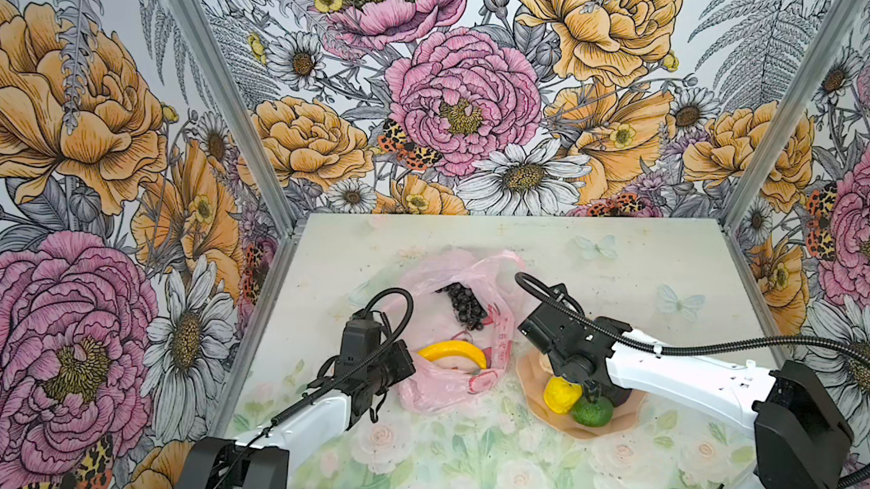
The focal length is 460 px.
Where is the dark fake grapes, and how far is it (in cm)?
(470, 312), 102.0 cm
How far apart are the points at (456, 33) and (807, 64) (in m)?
0.71
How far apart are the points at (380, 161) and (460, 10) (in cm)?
40.4
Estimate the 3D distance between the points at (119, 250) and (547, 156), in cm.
85.1
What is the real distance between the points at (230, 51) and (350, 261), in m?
0.51
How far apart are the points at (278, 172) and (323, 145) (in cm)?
15.5
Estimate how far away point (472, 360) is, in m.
0.97
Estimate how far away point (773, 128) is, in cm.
105.3
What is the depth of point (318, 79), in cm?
97.3
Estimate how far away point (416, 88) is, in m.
0.99
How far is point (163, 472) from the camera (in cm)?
80.2
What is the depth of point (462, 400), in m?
0.92
